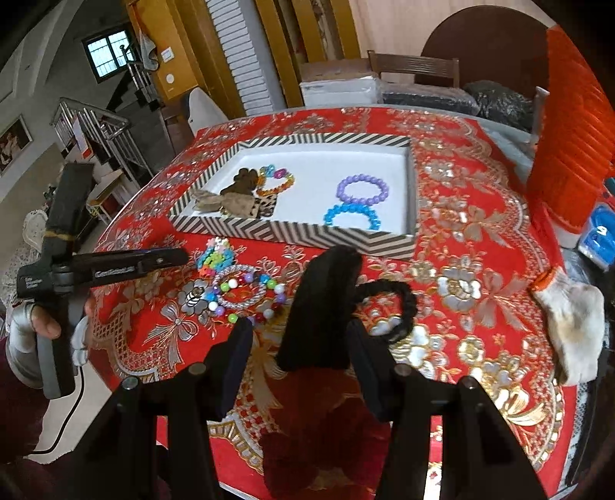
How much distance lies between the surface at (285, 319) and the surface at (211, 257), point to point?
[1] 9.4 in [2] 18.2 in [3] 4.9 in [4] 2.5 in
3
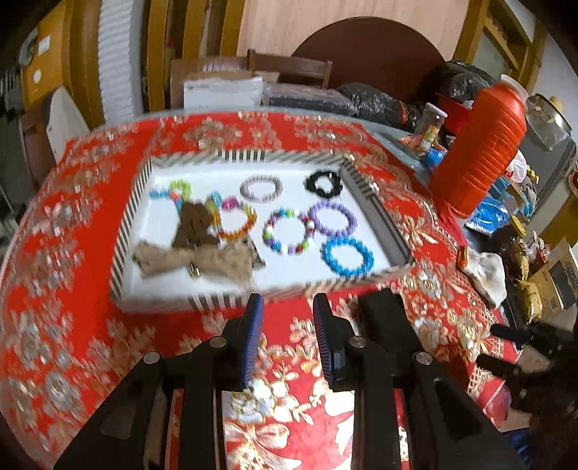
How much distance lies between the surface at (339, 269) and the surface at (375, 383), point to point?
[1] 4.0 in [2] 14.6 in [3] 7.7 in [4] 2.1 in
3
